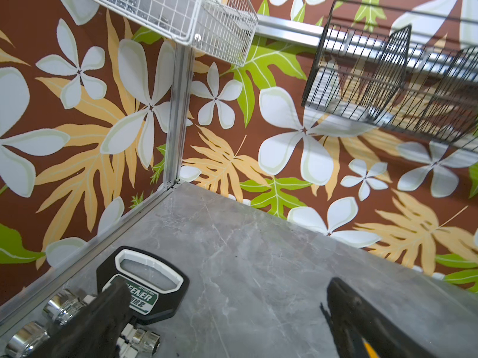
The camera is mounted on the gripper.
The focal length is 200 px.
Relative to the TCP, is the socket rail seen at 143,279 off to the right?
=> No.
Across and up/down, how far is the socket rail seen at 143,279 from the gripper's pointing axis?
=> 12.4 centimeters to the left / 17.4 centimeters down.
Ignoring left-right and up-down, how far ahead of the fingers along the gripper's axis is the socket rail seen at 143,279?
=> ~14.0 centimeters.
